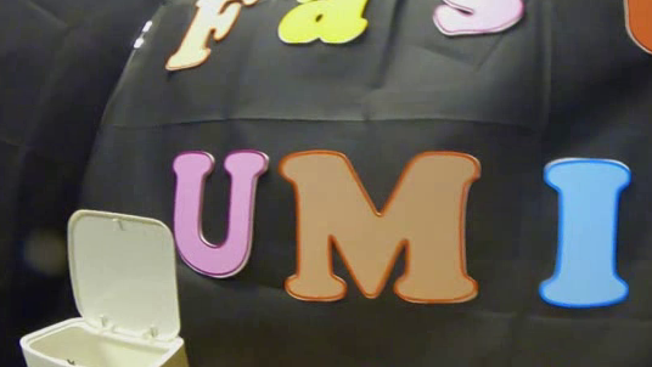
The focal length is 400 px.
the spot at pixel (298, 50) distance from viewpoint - 34.8 inches
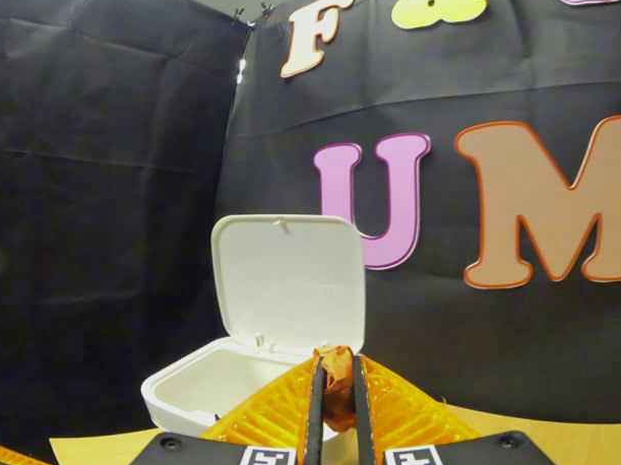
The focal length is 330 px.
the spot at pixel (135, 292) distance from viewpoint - 33.6 inches
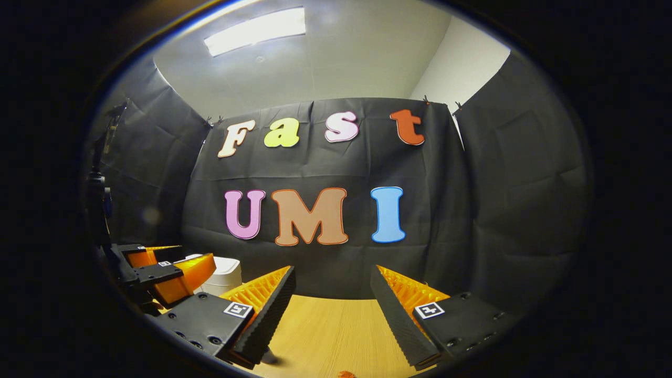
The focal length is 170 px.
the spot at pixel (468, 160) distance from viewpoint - 28.7 inches
